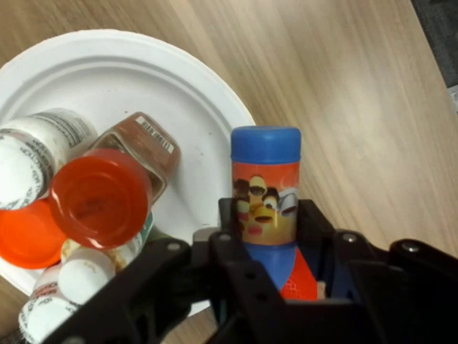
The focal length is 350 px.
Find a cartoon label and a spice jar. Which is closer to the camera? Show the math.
Cartoon label: pixel (265, 183), depth ≈ 16.2 cm
Spice jar: pixel (137, 136), depth ≈ 19.1 cm
Depths: 16.2 < 19.1
Answer: cartoon label
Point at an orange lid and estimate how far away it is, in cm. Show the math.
Position in the image: (101, 184)
Edge pixels: (58, 224), (147, 175)
Apparent size = sqrt((147 - 58)^2 + (224 - 175)^2) = 102 px
Real size ≈ 4.4 cm
Depth = focal length * real size / apparent size = 350 * 4.4 / 102 = 15.1 cm
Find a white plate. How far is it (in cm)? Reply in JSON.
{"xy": [105, 73], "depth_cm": 23.1}
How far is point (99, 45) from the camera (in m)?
0.22
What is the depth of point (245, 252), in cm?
11.7
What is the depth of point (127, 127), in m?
0.19
